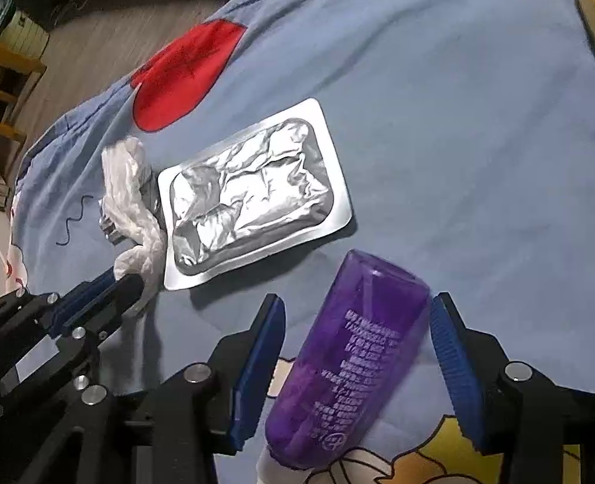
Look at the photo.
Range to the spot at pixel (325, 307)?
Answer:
Approximately 12.0 centimetres.
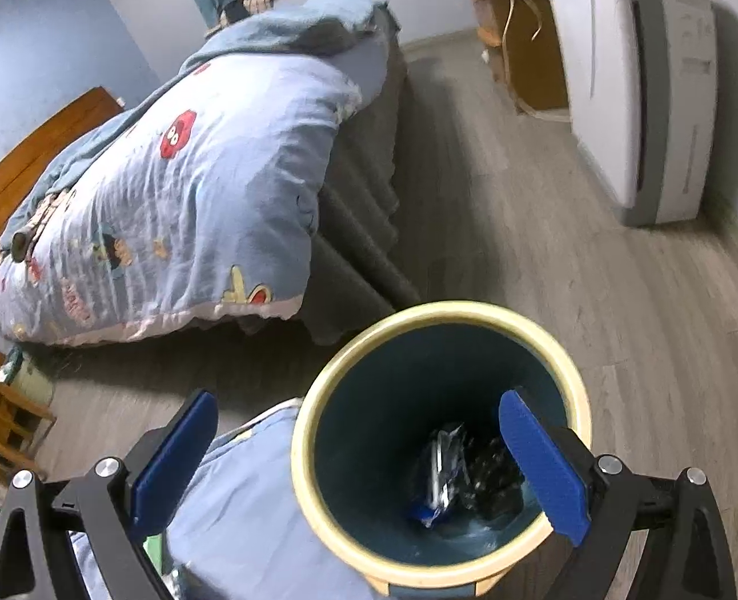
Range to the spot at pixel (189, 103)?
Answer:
Approximately 38.5 centimetres.
